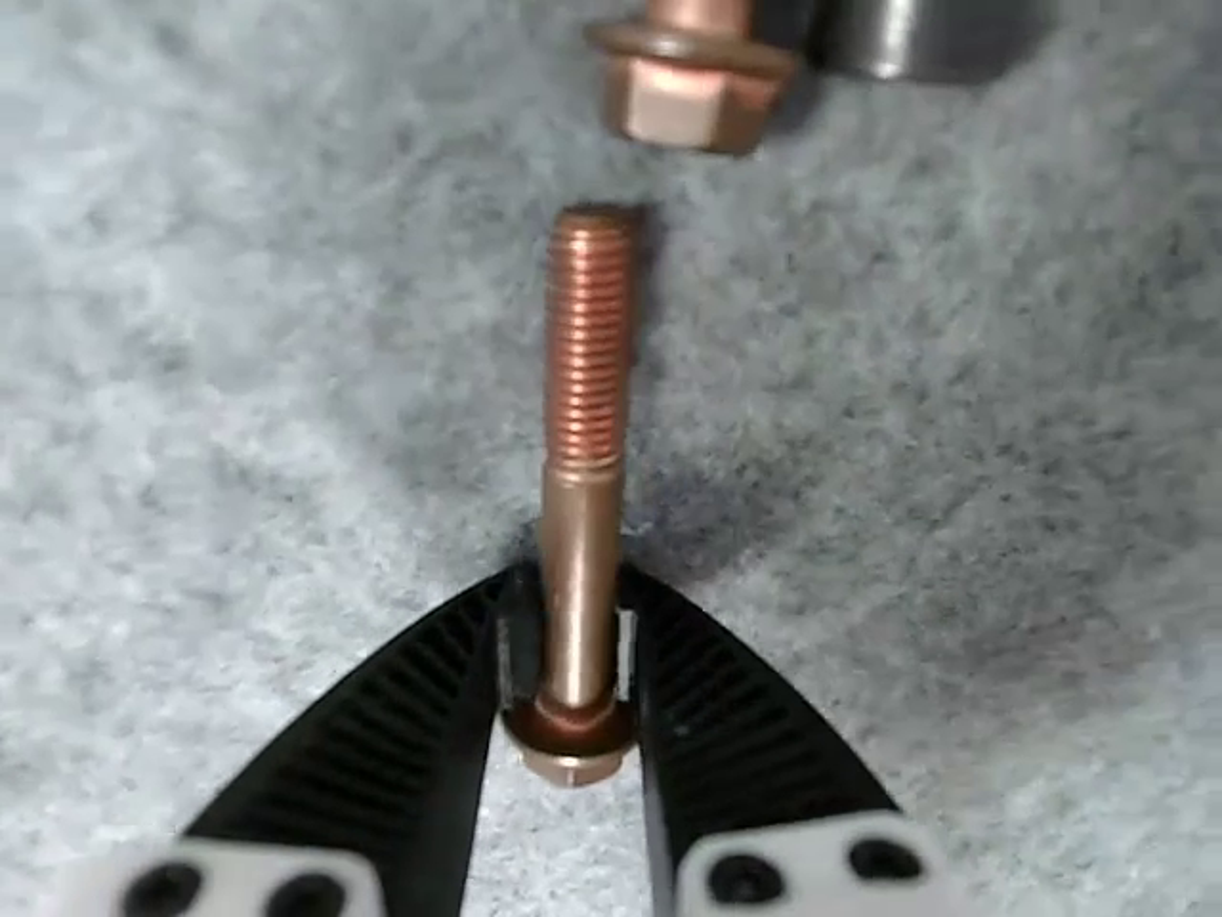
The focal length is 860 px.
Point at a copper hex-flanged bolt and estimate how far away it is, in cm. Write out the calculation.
Location: (694, 85)
Edge pixels: (606, 77), (791, 77)
Size in the image = 791 - 606 = 185 px
Actual size ≈ 1.8 cm
Depth = focal length · actual size / size in the image = 860 · 1.8 / 185 = 8.4 cm
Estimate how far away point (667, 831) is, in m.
0.083
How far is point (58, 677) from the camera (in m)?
0.130
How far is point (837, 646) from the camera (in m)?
0.128
